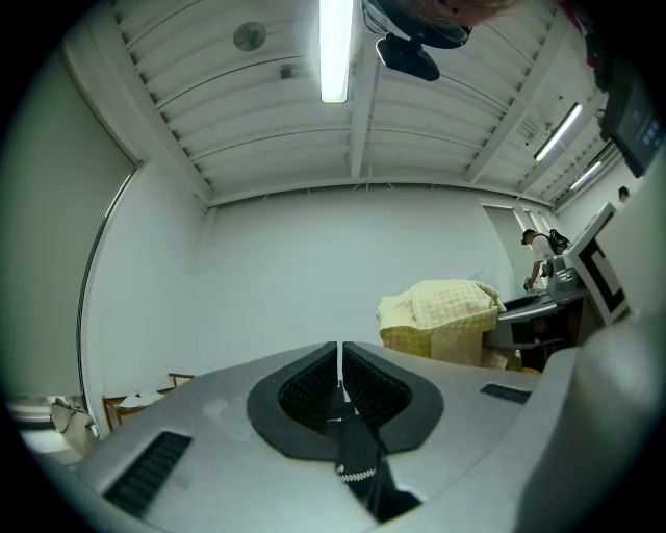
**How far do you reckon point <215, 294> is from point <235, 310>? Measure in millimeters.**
About 307 millimeters apart.

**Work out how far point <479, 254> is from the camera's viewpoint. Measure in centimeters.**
Maybe 161.9 centimeters.

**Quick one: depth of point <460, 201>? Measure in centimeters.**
Estimated at 191.7 centimeters.

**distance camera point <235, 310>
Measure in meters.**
I'd estimate 1.335 meters.

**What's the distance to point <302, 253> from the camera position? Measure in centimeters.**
About 155.9 centimeters from the camera.

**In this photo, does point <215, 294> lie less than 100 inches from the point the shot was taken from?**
Yes

